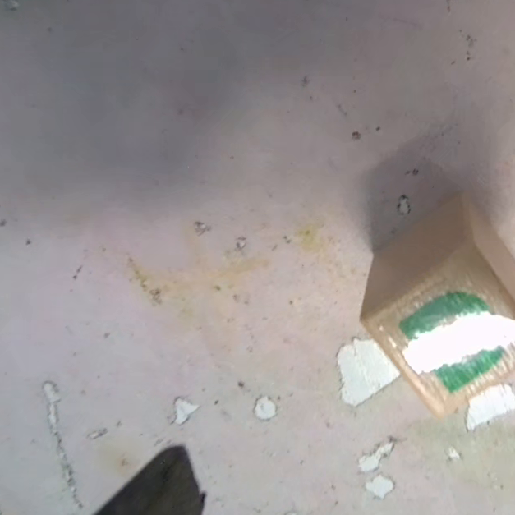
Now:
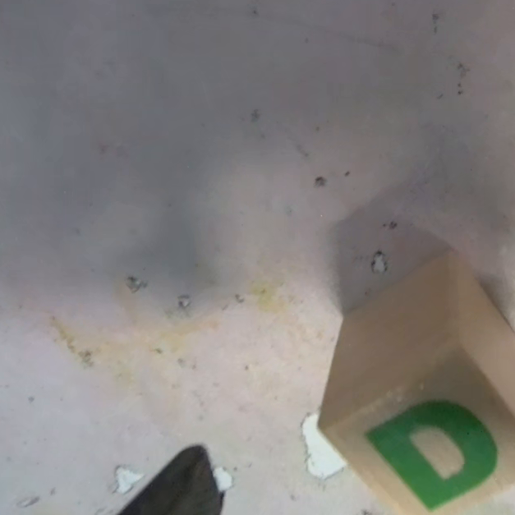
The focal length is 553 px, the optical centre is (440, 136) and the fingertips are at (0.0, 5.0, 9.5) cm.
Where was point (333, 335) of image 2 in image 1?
[364, 270]
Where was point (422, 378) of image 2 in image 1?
[444, 275]
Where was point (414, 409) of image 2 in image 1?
[440, 298]
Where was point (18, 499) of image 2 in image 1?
[88, 432]
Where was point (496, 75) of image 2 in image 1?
[497, 45]
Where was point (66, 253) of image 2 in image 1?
[145, 202]
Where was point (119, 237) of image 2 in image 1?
[189, 187]
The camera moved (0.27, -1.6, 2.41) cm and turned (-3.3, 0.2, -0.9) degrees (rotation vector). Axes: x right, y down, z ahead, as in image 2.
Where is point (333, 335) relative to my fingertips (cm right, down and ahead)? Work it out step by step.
In image 1: (364, 270)
Lens distortion: small
With the camera's turn undone = (364, 270) rotated by (3.3, -0.2, 0.9) degrees = (361, 236)
Disparity in y = 236 − 335 = -99 px
Pixels from centre = 236 − 136 = 100 px
Depth = (focal length × move down − pixels from centre × move ahead) / disparity = (553 × (-1.6) − 100 × 2.41) / (-99) = (-884.8 − 241) / (-99) = -1125.8 / (-99) = 11.4 cm
Right of the camera ≈ -2.2 cm
Down from the camera ≈ 3.8 cm
Offset = (right, down, depth) − fingertips = (-2.2, 3.8, 11.4) − (0.0, 5.0, 9.5) = (-2.2, -1.2, 1.9) cm
Would the fingertips close on that exact spot? no
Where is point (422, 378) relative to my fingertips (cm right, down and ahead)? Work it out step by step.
In image 1: (444, 275)
Lens distortion: small
With the camera's turn undone = (444, 275) rotated by (3.3, -0.2, 0.9) degrees = (440, 242)
Disparity in y = 242 − 378 = -136 px
Pixels from centre = 242 − 136 = 106 px
Depth = (focal length × move down − pixels from centre × move ahead) / disparity = (553 × (-1.6) − 106 × 2.41) / (-136) = (-884.8 − 255.46) / (-136) = -1140.26 / (-136) = 8.4 cm
Right of the camera ≈ -0.3 cm
Down from the camera ≈ 3.4 cm
Offset = (right, down, depth) − fingertips = (-0.3, 3.4, 8.4) − (0.0, 5.0, 9.5) = (-0.3, -1.6, -1.1) cm
Would the fingertips close on that exact spot? no
